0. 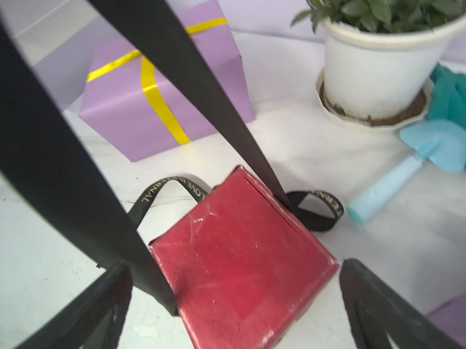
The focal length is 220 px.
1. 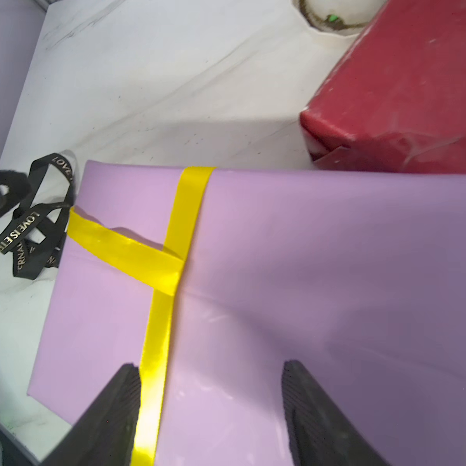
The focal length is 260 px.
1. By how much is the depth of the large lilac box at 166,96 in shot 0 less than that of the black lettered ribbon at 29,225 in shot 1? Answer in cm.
11.3 centimetres
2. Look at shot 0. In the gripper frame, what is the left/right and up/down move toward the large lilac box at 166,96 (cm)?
9.4 centimetres left; 0.7 centimetres up
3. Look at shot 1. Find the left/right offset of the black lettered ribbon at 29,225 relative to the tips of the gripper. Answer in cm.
29.2 centimetres left
